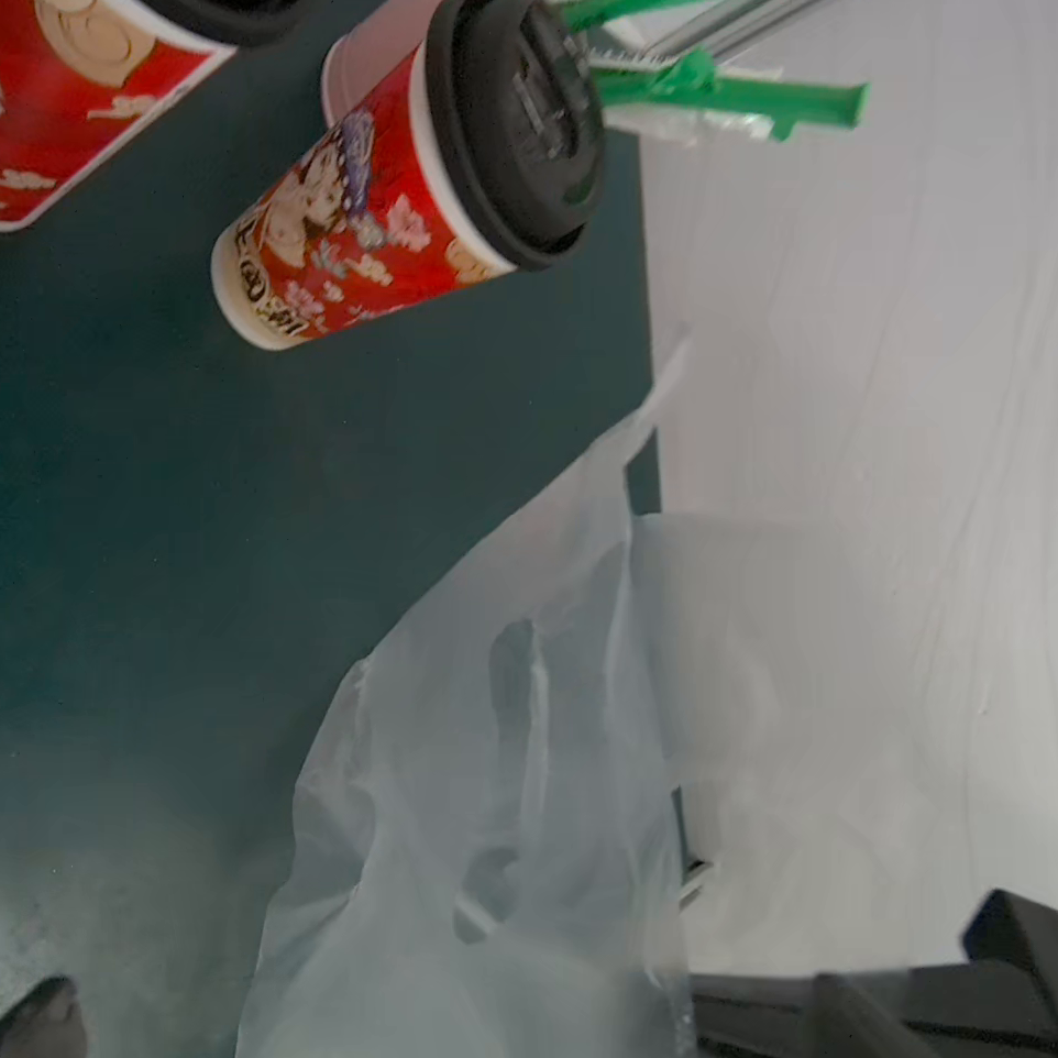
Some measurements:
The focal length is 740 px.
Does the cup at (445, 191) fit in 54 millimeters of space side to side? no
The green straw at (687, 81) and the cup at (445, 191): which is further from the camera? I'd go with the green straw.
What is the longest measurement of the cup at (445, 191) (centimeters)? It's 15.9 centimeters long.
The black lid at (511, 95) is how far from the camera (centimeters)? Looks like 23.3 centimeters.
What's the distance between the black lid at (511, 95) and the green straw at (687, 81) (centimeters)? Roughly 11.0 centimeters.
